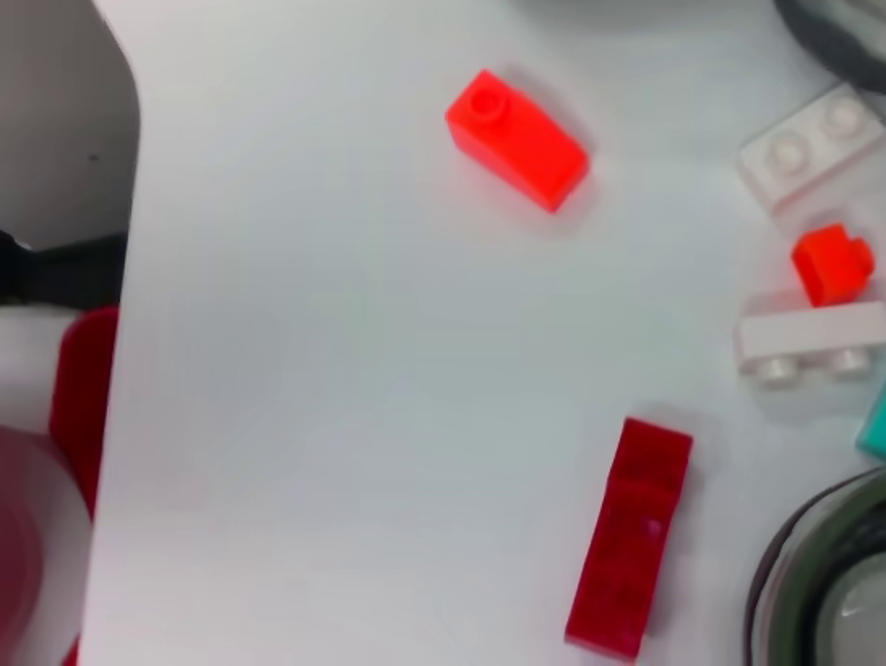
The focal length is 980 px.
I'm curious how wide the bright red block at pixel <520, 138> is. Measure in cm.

approx. 2.0 centimeters

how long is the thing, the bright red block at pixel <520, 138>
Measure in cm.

approx. 3.7 centimeters

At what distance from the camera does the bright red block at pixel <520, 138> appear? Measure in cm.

approx. 24.2 centimeters

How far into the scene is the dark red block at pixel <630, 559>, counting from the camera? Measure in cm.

approx. 21.6 centimeters

